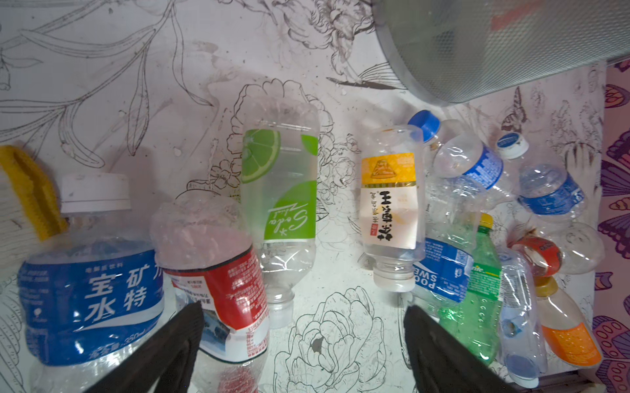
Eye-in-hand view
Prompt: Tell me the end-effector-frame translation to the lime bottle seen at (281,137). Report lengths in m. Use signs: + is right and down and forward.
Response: (-0.02, -0.05, 0.09)

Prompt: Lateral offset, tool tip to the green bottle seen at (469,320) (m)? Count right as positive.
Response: 0.19

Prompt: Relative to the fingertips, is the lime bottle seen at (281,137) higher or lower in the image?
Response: higher

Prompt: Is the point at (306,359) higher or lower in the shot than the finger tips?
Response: lower

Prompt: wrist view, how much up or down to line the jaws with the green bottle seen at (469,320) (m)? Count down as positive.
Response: 0.14

